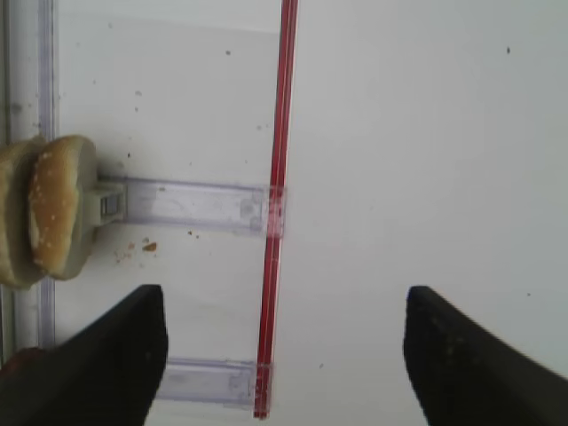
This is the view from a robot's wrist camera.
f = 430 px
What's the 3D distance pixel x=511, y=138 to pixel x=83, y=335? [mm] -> About 310 mm.
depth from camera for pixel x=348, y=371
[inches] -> About 13.4 in.
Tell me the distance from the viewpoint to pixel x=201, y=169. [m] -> About 0.313 m.
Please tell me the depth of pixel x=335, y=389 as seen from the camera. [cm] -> About 34.2 cm.
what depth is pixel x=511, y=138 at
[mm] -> About 313 mm.
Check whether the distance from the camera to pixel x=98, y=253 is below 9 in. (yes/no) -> No.
